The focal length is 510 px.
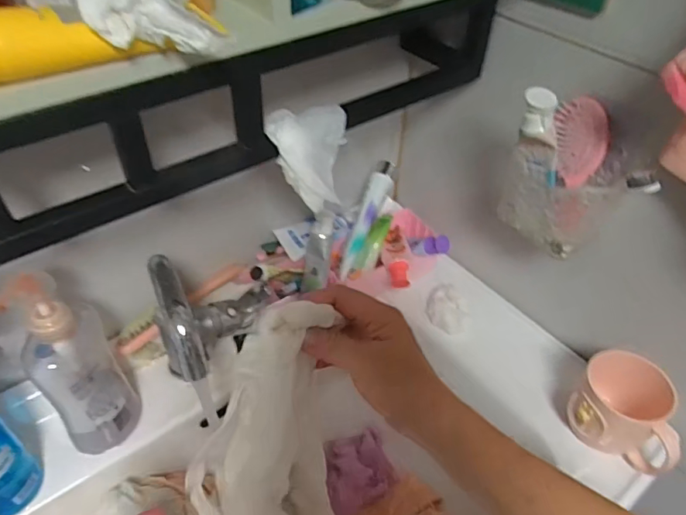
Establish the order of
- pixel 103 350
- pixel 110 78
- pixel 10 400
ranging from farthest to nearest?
pixel 10 400, pixel 103 350, pixel 110 78

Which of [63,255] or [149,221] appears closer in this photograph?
[63,255]

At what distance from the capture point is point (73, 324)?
46.5cm

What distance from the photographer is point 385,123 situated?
2.340 feet

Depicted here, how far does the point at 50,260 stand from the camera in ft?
1.692

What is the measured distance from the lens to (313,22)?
400 mm

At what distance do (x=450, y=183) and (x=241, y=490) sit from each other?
52.1 centimetres

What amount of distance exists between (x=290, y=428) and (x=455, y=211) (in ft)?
1.606

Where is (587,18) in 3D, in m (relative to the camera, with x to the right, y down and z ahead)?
(0.218, -0.213, 0.454)

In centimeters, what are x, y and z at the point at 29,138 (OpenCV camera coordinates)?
(-20.5, -7.8, 33.1)

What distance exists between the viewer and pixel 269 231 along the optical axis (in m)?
0.689

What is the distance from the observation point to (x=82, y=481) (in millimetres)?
534

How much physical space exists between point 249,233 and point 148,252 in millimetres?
134

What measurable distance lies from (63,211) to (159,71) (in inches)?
4.91

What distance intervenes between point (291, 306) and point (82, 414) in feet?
1.041

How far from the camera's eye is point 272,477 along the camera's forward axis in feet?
1.279

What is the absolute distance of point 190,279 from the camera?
0.644 meters

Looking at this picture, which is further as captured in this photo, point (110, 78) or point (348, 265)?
point (348, 265)

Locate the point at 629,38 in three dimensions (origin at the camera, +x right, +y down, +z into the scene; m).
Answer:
(0.240, -0.184, 0.427)

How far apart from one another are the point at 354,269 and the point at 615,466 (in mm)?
373

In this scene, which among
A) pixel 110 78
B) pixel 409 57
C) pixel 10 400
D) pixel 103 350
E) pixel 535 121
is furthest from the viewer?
pixel 409 57

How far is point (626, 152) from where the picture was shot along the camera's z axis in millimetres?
477

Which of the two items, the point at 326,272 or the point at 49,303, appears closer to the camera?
the point at 49,303
